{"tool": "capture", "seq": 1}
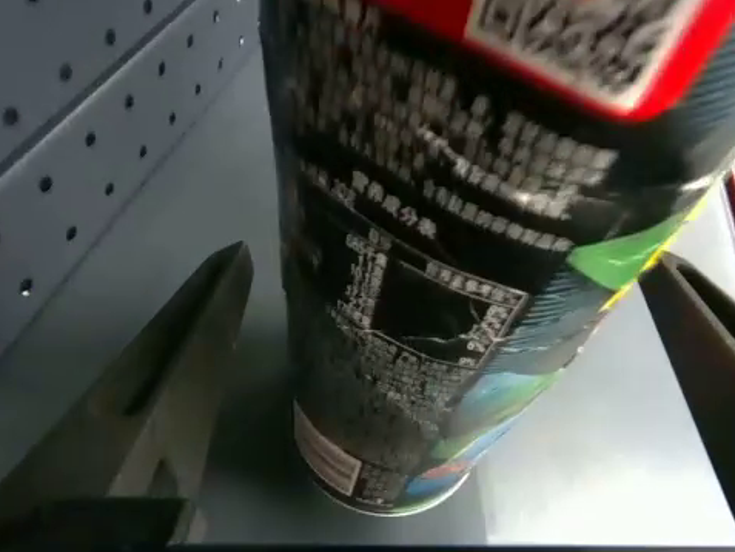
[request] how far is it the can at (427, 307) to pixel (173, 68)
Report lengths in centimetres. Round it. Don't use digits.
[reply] Twenty-three centimetres.
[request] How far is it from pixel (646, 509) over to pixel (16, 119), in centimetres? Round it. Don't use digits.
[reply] Twenty-four centimetres.
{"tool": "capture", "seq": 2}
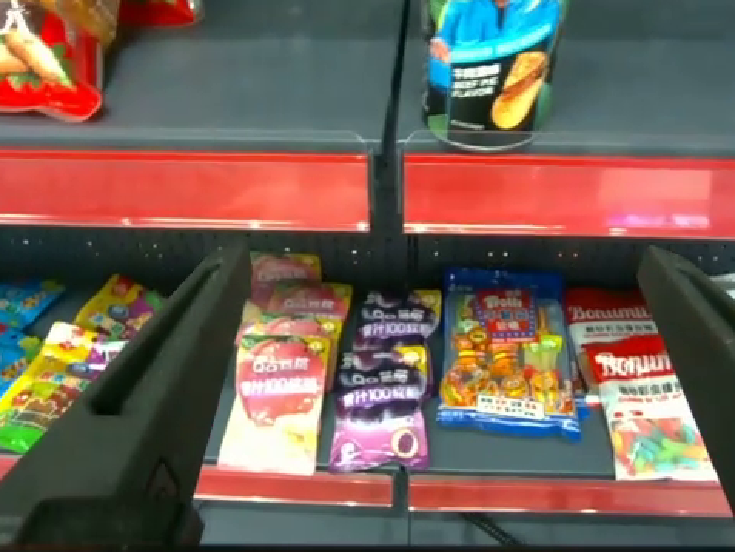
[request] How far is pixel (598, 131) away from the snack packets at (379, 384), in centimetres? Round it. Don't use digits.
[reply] Forty-three centimetres.
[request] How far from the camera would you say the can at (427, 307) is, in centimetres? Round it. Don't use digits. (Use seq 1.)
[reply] Eight centimetres.
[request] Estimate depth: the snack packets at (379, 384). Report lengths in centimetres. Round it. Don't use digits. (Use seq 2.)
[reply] Sixty-two centimetres.
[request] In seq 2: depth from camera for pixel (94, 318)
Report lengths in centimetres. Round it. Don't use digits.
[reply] Seventy-three centimetres.
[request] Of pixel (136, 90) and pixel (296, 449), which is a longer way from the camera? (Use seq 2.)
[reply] Pixel (296, 449).
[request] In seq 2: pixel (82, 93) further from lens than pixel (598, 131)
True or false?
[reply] True.
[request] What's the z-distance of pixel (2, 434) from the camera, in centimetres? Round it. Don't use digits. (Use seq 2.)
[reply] Sixty-one centimetres.
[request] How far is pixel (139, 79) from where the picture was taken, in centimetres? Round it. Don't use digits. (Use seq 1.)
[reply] Twenty-three centimetres.
